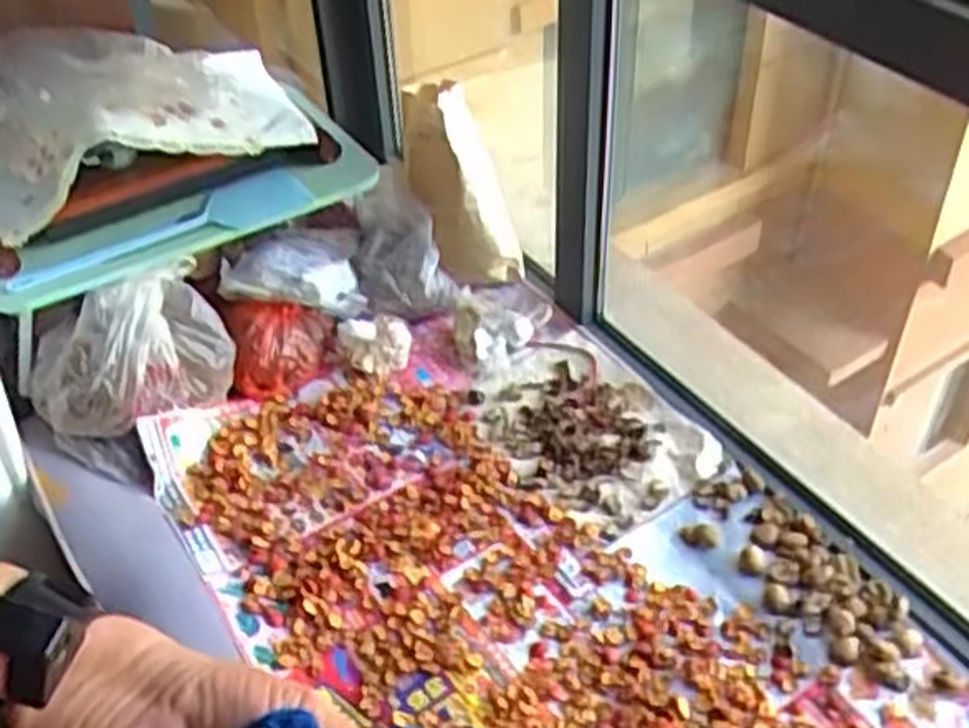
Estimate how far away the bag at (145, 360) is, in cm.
150.5
